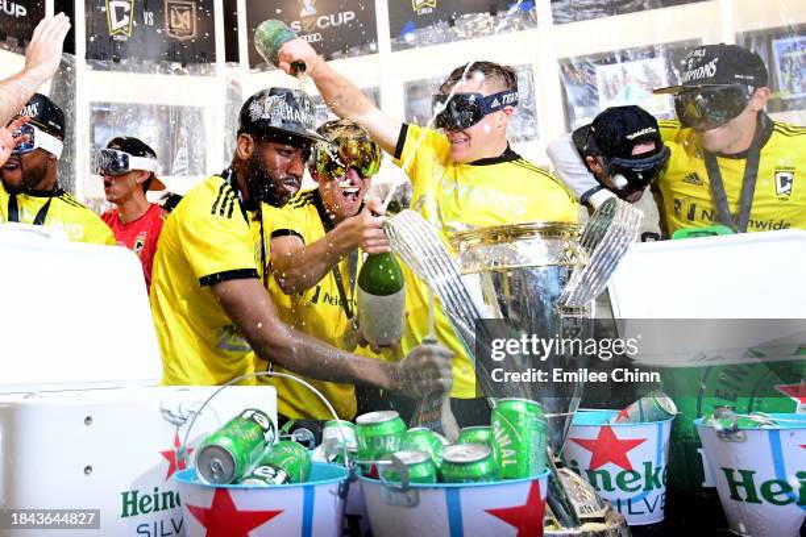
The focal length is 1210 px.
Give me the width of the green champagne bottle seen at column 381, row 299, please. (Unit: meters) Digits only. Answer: 0.10
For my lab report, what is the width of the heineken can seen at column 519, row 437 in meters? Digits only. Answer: 0.07
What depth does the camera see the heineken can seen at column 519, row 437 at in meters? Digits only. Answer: 1.66
